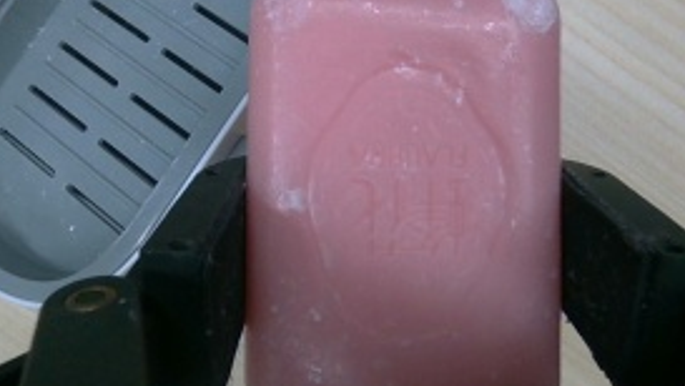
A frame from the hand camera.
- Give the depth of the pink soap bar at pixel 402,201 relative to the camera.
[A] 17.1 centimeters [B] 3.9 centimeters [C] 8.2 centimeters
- [C]
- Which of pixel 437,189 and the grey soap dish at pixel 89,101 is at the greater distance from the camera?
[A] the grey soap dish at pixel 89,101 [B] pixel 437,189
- [A]
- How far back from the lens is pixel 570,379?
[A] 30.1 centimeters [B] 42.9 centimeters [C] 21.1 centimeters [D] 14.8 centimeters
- [C]
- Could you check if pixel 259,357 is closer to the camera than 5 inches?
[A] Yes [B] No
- [A]
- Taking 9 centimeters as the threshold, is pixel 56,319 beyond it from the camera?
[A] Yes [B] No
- [B]
